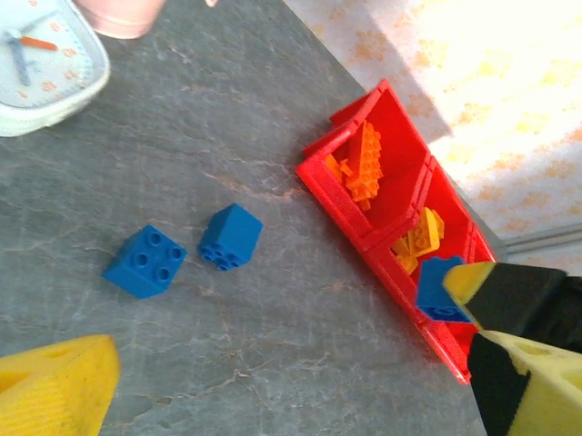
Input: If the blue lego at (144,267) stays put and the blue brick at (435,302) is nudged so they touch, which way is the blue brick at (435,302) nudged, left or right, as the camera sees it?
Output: Left.
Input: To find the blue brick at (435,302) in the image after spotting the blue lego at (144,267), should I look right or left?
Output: Right.
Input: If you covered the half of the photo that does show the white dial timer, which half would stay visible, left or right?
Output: Right.
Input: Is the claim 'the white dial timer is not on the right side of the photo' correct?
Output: Yes.
